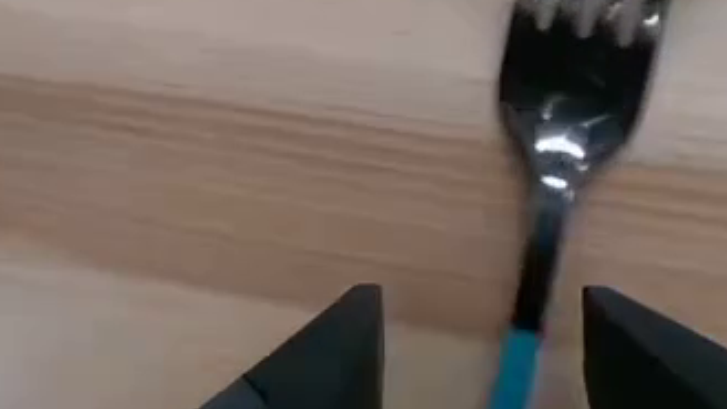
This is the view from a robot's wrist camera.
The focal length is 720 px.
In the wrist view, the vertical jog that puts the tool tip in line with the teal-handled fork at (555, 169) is 0.016 meters up.
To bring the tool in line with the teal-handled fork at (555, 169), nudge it right.
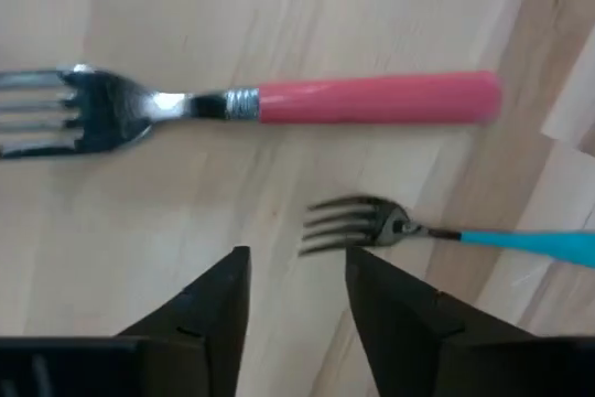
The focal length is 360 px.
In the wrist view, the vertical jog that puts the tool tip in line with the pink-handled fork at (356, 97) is 0.047 meters up.
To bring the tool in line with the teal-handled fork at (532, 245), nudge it right.
